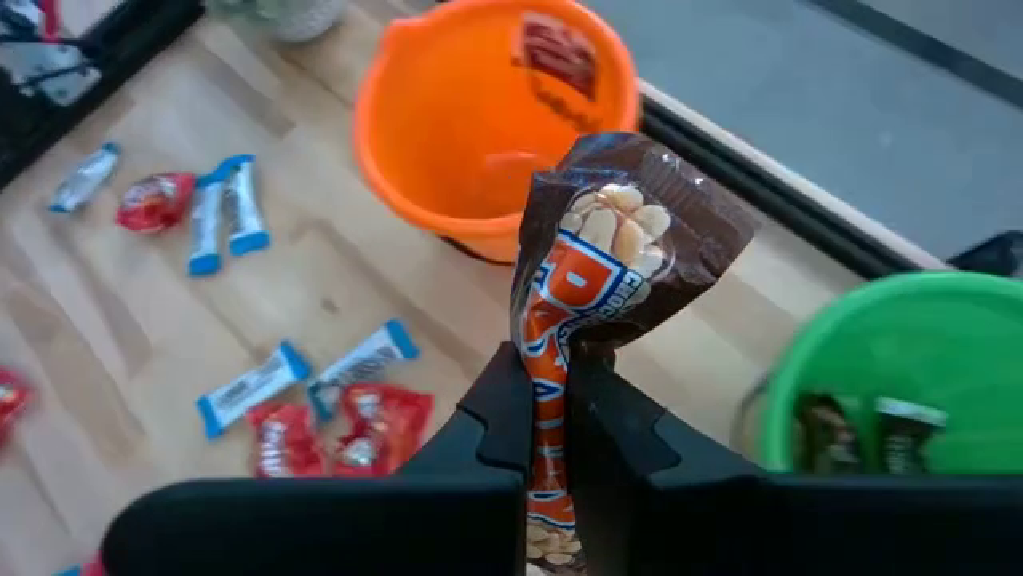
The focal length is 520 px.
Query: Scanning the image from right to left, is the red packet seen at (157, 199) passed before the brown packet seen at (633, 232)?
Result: no
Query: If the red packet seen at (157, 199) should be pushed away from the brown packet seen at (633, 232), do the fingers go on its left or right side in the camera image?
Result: right
